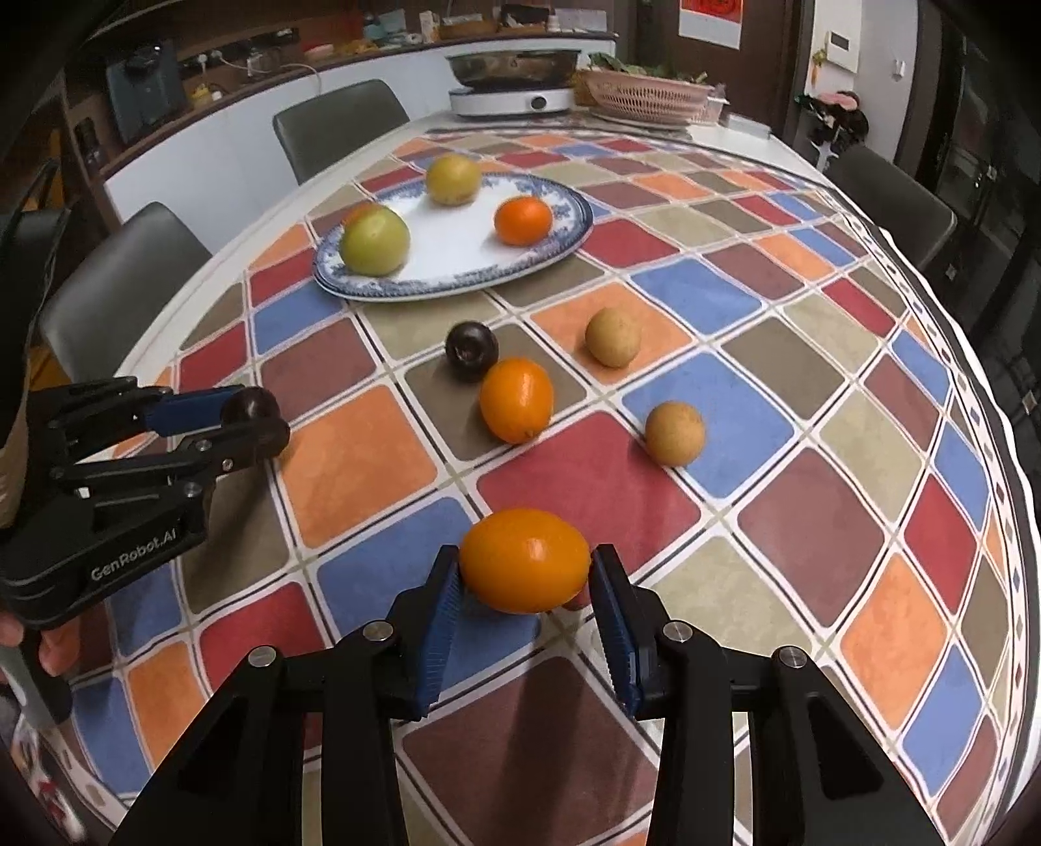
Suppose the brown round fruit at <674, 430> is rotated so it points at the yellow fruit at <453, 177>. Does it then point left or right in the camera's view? left
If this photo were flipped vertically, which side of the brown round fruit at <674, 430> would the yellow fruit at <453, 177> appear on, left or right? left
